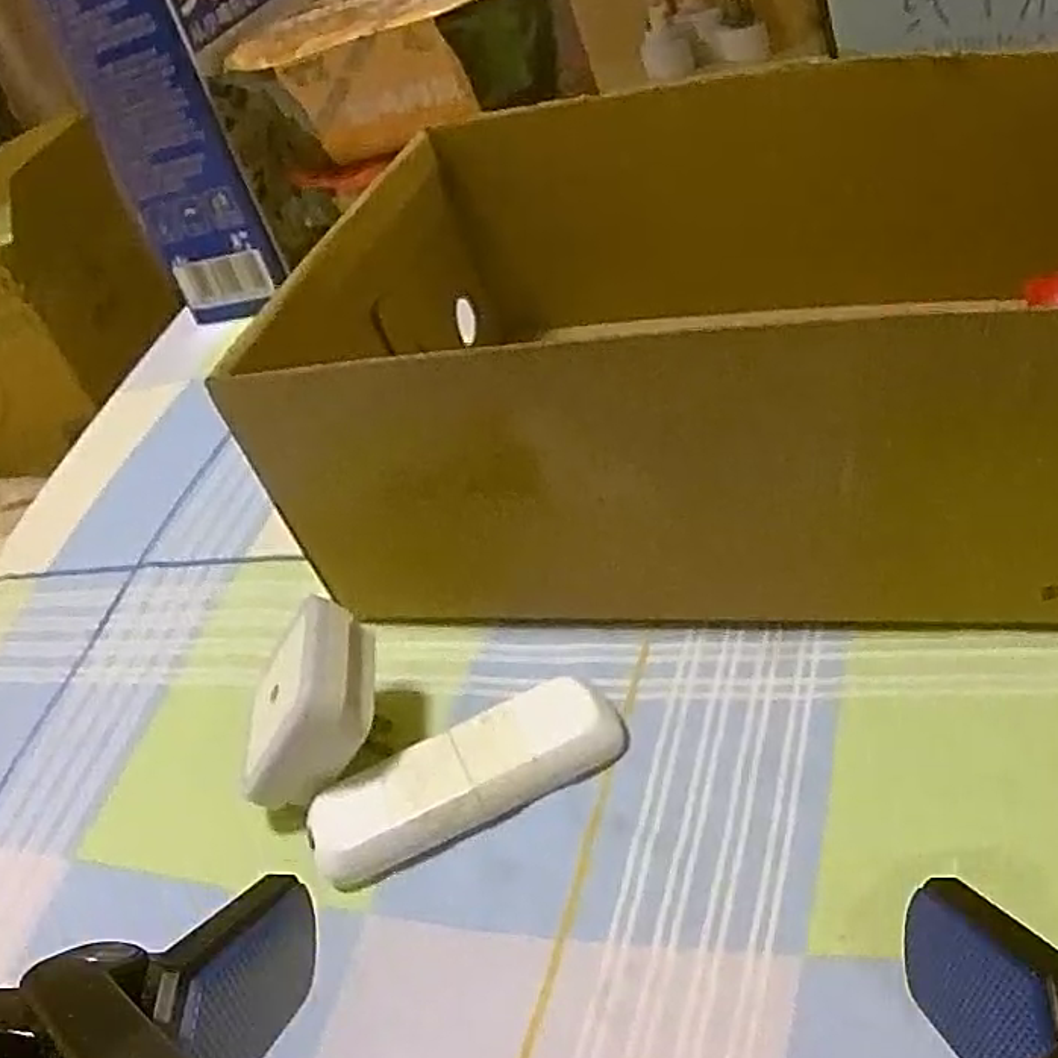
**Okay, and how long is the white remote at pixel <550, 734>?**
Approx. 112 mm

